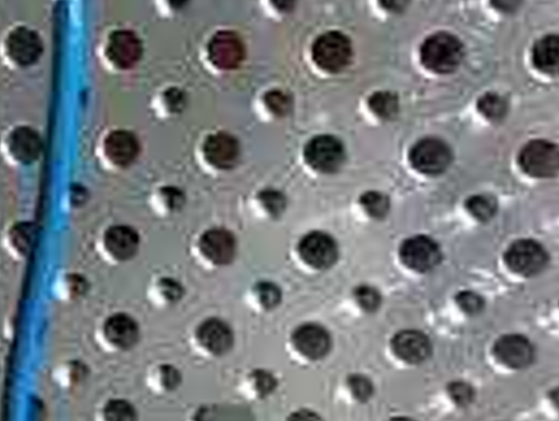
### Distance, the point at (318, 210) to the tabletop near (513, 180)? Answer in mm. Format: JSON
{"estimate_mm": 37}

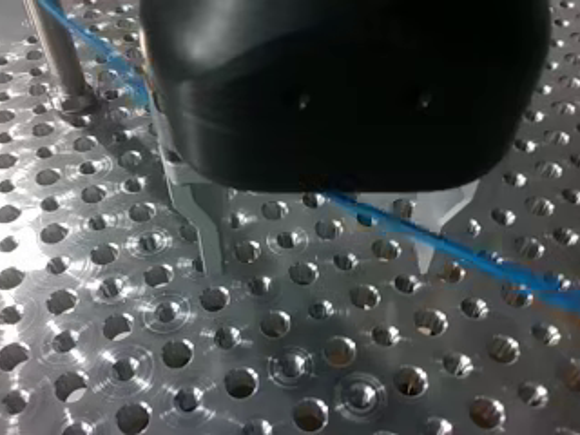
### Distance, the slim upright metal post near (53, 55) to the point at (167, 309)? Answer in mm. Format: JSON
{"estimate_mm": 110}

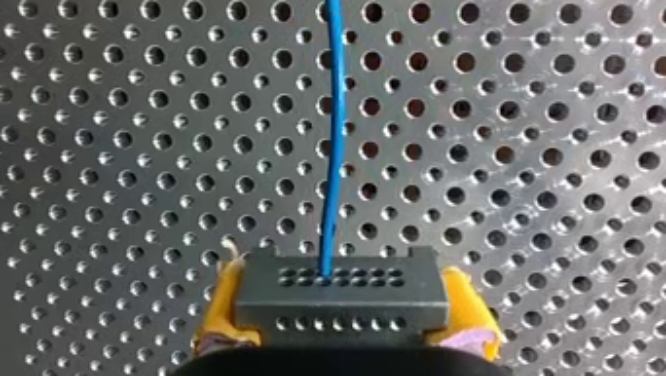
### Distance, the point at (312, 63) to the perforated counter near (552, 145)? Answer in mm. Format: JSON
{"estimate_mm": 112}

